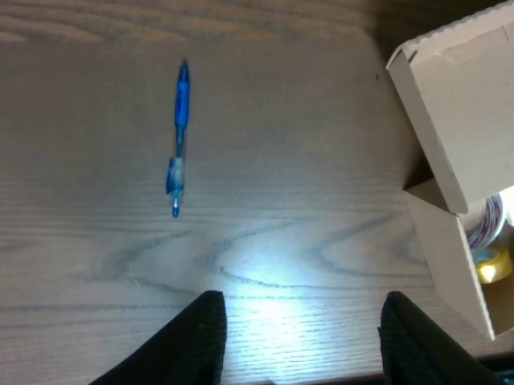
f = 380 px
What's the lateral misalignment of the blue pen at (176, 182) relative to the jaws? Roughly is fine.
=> left by 12 centimeters
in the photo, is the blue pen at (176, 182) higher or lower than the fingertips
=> higher
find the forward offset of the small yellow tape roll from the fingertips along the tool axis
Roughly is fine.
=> roughly 24 centimeters
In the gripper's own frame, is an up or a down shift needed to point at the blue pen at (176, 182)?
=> down
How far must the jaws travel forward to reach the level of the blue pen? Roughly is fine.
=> roughly 25 centimeters
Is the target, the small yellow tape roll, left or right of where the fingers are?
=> right
